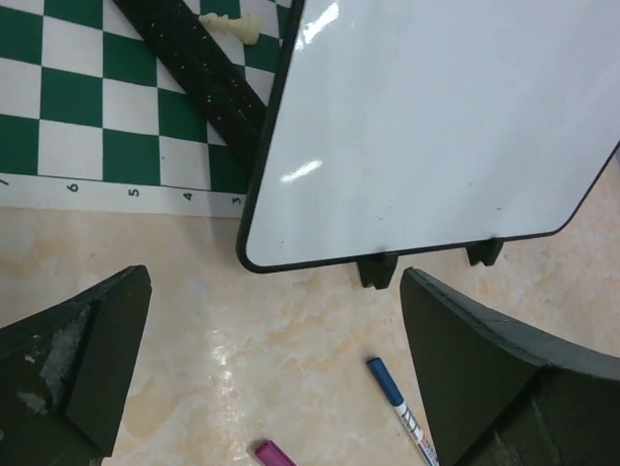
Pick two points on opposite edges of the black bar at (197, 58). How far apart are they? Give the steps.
True size: about 3.9 cm
Endpoints: (173, 77), (217, 44)
Size in the image = sqrt((217 - 173)^2 + (77 - 44)^2) = 55 px
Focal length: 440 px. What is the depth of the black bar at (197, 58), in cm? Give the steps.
Distance = focal length * true size / size in the image = 440 * 3.9 / 55 = 31.2 cm
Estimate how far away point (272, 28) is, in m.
0.383
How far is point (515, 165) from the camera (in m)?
0.374
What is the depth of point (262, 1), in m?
0.385
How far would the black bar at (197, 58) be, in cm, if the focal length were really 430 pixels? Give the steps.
Distance = focal length * true size / size in the image = 430 * 3.9 / 55 = 30.5 cm
